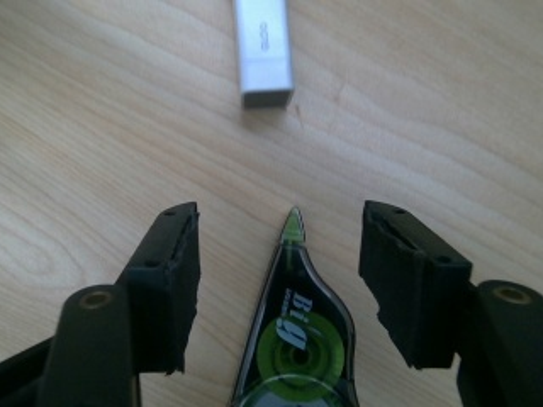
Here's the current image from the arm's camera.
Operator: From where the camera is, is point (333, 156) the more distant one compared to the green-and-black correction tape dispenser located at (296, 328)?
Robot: Yes.
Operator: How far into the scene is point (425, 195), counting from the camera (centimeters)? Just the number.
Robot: 15.6
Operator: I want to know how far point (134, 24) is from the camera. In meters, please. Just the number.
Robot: 0.152
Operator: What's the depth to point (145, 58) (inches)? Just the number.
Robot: 5.9
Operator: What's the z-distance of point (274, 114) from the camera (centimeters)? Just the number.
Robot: 15.4
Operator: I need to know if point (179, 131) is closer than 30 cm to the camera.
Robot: Yes.
